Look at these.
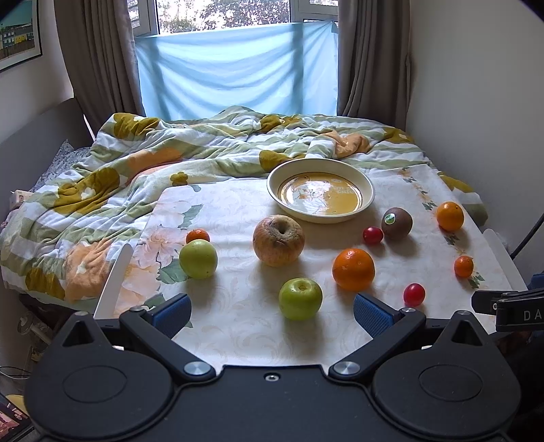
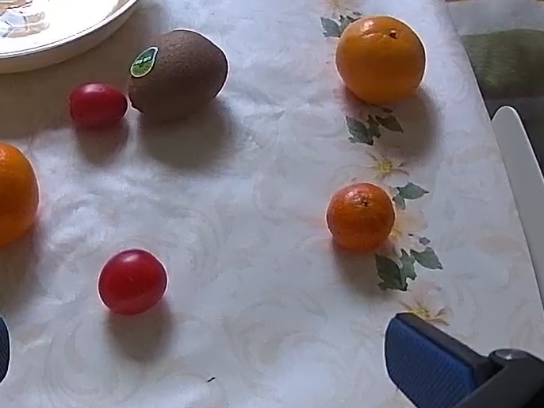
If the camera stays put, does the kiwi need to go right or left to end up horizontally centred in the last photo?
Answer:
Right.
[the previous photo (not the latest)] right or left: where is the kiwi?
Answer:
Right.
